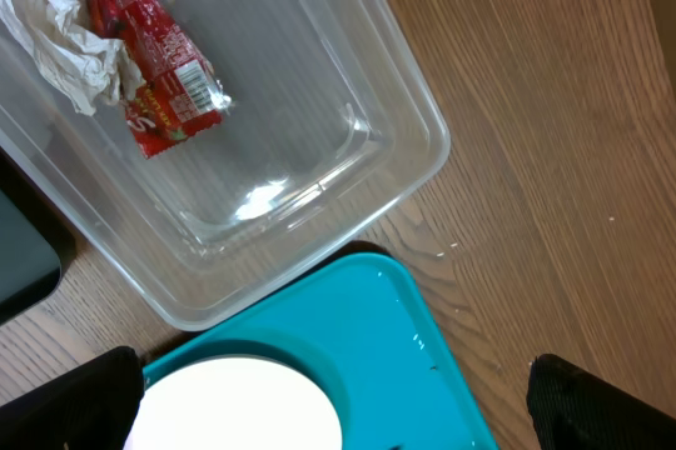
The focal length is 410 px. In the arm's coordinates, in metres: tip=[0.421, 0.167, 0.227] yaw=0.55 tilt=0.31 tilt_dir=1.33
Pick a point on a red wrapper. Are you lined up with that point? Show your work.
Red wrapper: pixel (178, 105)
Going straight down, the gripper lands at: (270, 199)
Error right in the picture: about -0.059 m
Error up in the picture: about 0.068 m
Picture right, in the arm's axes = (cos(yaw), sin(yaw)) = (cos(0.55), sin(0.55)) = (0.853, 0.523)
Picture up, in the arm's axes = (-sin(yaw), cos(yaw)) = (-0.523, 0.853)
Move = error right * picture right + error up * picture up = -0.059 * (0.853, 0.523) + 0.068 * (-0.523, 0.853) = (-0.086, 0.027) m
Target = tip + move = (0.421, 0.167) + (-0.086, 0.027) = (0.335, 0.194) m
Distance to move = sqrt((-0.086)^2 + 0.027^2) = 0.090 m
Lined up (within 0.02 m)? 0.090 >= 0.02, so no
